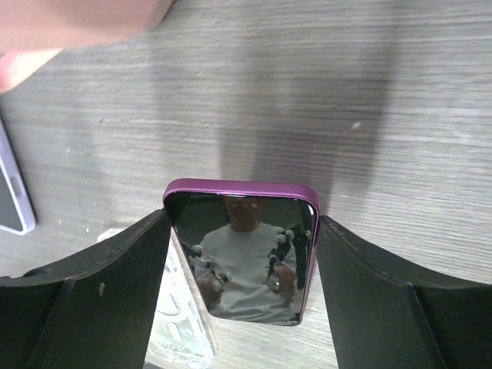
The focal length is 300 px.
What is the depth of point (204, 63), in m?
0.171
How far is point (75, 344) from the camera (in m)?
0.070
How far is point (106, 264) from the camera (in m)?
0.081
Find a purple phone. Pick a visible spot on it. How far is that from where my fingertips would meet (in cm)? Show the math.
Where the fingertips would meet: pixel (241, 220), depth: about 14.9 cm
Purple phone: pixel (247, 234), depth: about 14.2 cm
Ahead = object depth - fingertip depth = 14.2 - 14.9 = -0.7 cm
Right of the fingertips: about 0.3 cm
Down from the fingertips: about 0.5 cm
Total distance = sqrt(ahead^2 + right^2 + down^2) = sqrt((-0.7)^2 + 0.3^2 + 0.5^2) = 0.9 cm
